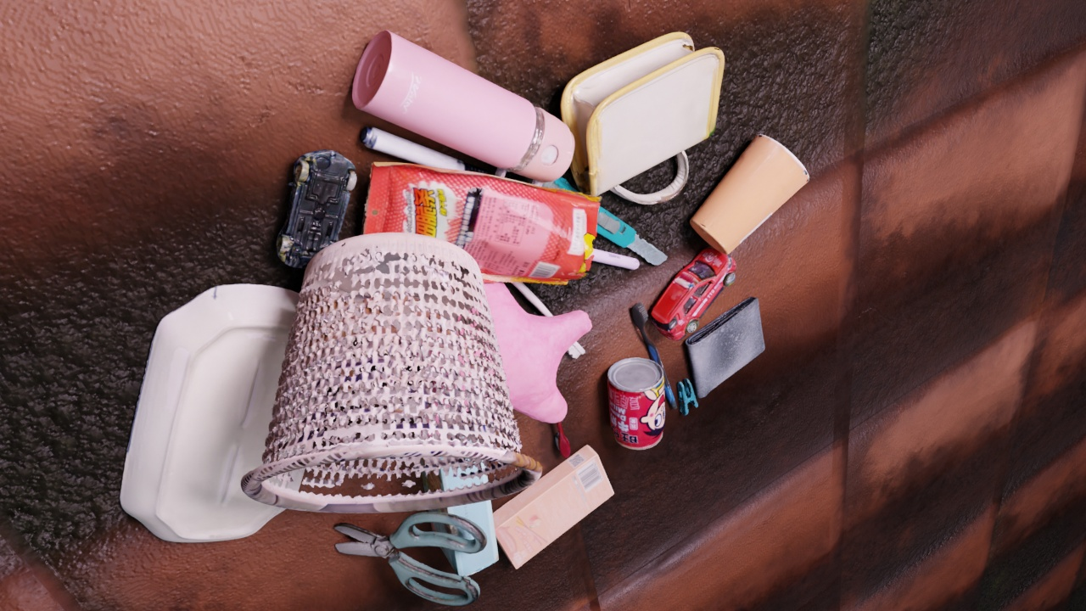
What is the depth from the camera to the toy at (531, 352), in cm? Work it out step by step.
Opposite edges: (485, 283), (561, 420)
Physical span across the line of sight ≈ 15.7 cm
Apparent span = √((561 − 485)² + (420 − 283)²) = 157 px
Focal length ≈ 780 px
Distance from the camera = focal length × physical span ÷ apparent span = 780 × 15.7 ÷ 157 = 78.0 cm
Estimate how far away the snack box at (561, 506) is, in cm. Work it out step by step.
Opposite edges: (499, 545), (603, 467)
Physical span across the line of sight ≈ 16.0 cm
Apparent span = √((603 − 499)² + (545 − 467)²) = 130 px
Distance from the camera = focal length × physical span ÷ apparent span = 780 × 16.0 ÷ 130 = 96.0 cm
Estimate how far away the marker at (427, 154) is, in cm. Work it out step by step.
Opposite edges: (361, 132), (481, 172)
Physical span across the line of sight ≈ 11.3 cm
Apparent span = √((481 − 361)² + (172 − 132)²) = 126 px
Distance from the camera = focal length × physical span ÷ apparent span = 780 × 11.3 ÷ 126 = 70.0 cm
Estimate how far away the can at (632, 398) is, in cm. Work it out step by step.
Opposite edges: (633, 357), (640, 450)
Physical span across the line of sight ≈ 11.1 cm
Apparent span = √((640 − 633)² + (450 − 357)²) = 93 px
Distance from the camera = focal length × physical span ÷ apparent span = 780 × 11.1 ÷ 93 = 93.1 cm
